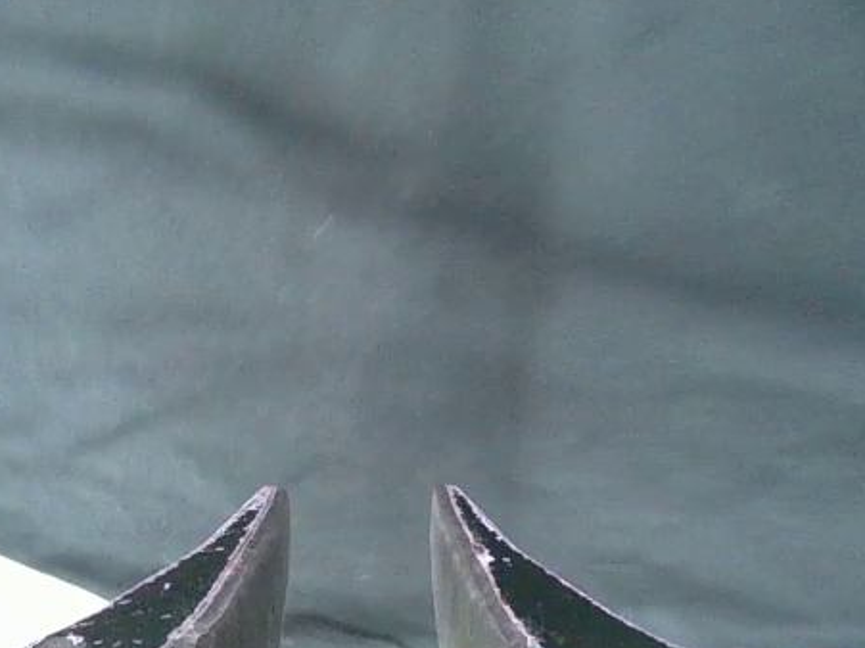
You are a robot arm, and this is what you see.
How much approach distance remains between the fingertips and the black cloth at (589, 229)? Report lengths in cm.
4.1
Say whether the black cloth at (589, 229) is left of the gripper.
No.
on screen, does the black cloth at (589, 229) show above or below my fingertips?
Above.
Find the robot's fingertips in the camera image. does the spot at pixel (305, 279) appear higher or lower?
Higher.
